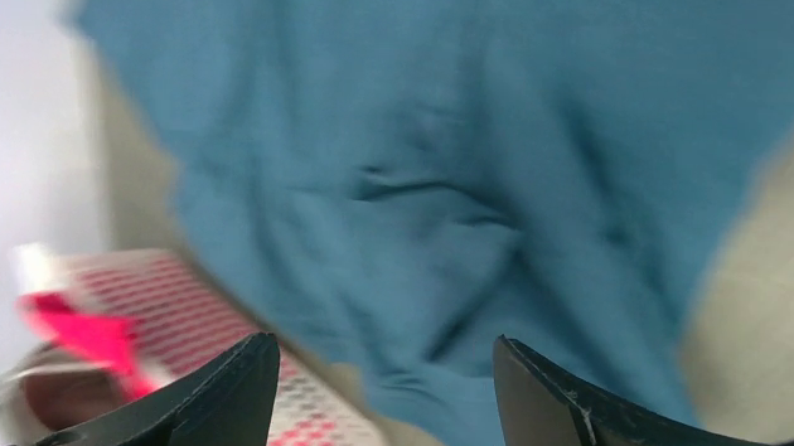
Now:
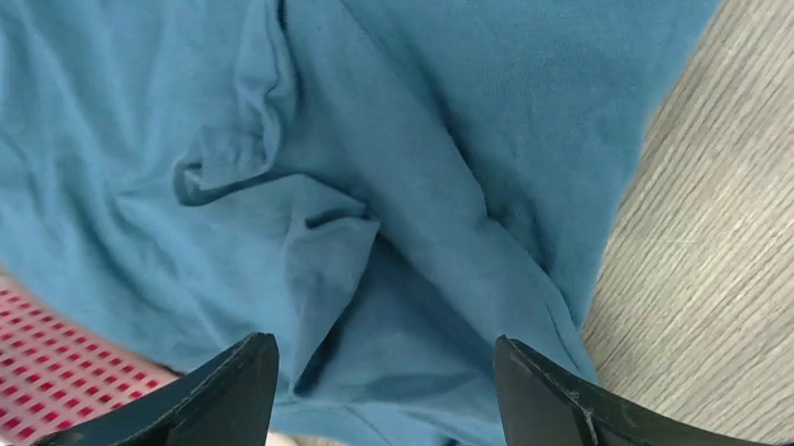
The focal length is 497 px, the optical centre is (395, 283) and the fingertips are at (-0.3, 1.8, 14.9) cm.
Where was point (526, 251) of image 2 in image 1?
[637, 268]
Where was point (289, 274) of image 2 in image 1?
[425, 269]
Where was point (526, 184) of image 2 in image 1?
[648, 212]
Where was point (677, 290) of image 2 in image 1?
[767, 323]
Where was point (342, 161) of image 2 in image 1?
[497, 177]
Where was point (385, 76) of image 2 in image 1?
[545, 116]
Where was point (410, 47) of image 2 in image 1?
[571, 97]
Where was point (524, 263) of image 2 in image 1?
[634, 279]
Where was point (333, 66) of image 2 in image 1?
[506, 104]
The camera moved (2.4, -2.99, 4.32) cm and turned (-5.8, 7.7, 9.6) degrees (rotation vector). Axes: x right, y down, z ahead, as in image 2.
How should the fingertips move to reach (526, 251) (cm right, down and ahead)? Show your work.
Match in image 1: (637, 268)
Lens distortion: small
With the camera's turn undone = (637, 268) rotated by (5.8, -7.7, -9.6) degrees = (552, 186)
Disparity in y = 186 - 251 = -65 px
Pixels from centre = 186 - 283 = -97 px
Depth = (focal length × move down - pixels from centre × move ahead) / disparity = (497 × (-2.99) - (-97) × 4.32) / (-65) = (-1486.03 - (-419.04)) / (-65) = -1066.99 / (-65) = 16.4 cm
Right of the camera = (x - centre x) × depth / focal length = (526 - 395) × 16.4 / 497 = 4.3 cm
Down from the camera = (y - centre y) × depth / focal length = (251 - 283) × 16.4 / 497 = -1.1 cm
Offset = (right, down, depth) - fingertips = (4.3, -1.1, 16.4) - (-0.3, 1.8, 14.9) = (4.6, -2.9, 1.5) cm
Between the fingers? no
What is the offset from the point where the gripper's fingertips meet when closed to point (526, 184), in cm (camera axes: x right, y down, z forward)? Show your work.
Match in image 1: (648, 212)
Lens distortion: small
With the camera's turn undone = (648, 212) rotated by (5.8, -7.7, -9.6) degrees = (555, 130)
Disparity in y = 130 - 184 = -54 px
Pixels from centre = 130 - 283 = -153 px
Depth = (focal length × move down - pixels from centre × move ahead) / disparity = (497 × (-2.99) - (-153) × 4.32) / (-54) = (-1486.03 - (-660.96)) / (-54) = -825.07 / (-54) = 15.3 cm
Right of the camera = (x - centre x) × depth / focal length = (526 - 395) × 15.3 / 497 = 4.0 cm
Down from the camera = (y - centre y) × depth / focal length = (184 - 283) × 15.3 / 497 = -3.0 cm
Offset = (right, down, depth) - fingertips = (4.0, -3.0, 15.3) - (-0.3, 1.8, 14.9) = (4.3, -4.8, 0.4) cm
Between the fingers? no
